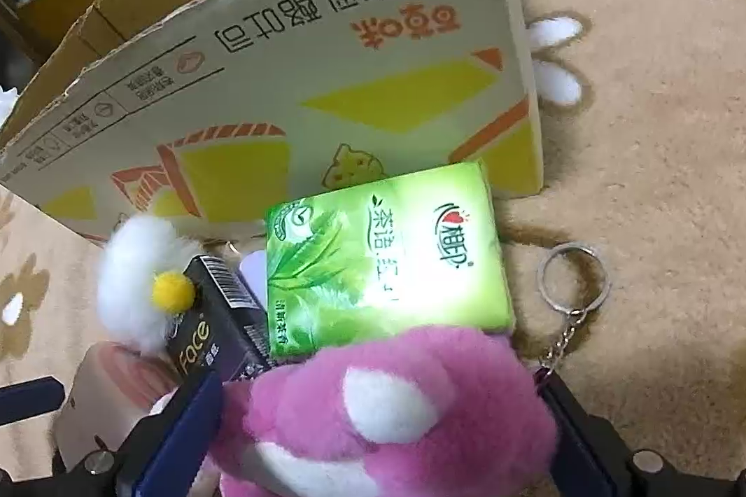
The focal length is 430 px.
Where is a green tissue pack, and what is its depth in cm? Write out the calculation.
Pixel: (385, 257)
Opposite edges: (267, 273), (499, 245)
Apparent size = sqrt((499 - 267)^2 + (273 - 245)^2) = 234 px
Actual size ≈ 7.2 cm
Depth = focal length * actual size / apparent size = 430 * 7.2 / 234 = 13.2 cm
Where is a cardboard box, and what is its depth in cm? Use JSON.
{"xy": [331, 33], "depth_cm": 9.4}
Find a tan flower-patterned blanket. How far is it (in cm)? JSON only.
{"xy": [743, 192], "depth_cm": 11.7}
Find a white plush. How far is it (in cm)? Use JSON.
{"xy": [144, 248], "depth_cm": 15.6}
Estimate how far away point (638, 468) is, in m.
0.07
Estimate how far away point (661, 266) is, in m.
0.12
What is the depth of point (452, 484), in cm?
8.1
